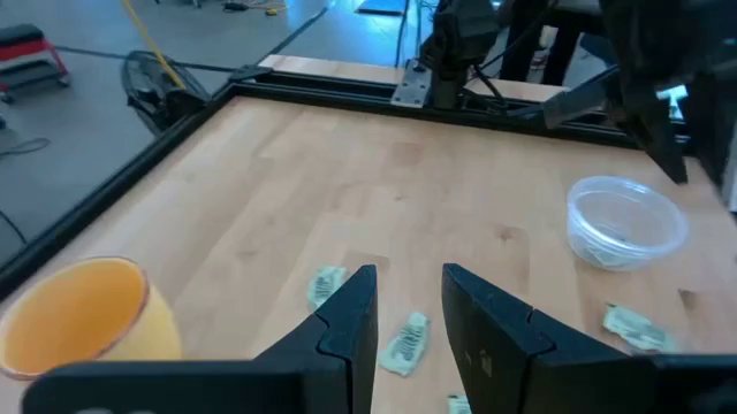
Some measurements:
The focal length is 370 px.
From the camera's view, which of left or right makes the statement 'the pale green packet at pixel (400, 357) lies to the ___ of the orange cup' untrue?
left
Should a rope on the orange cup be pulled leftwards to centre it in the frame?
no
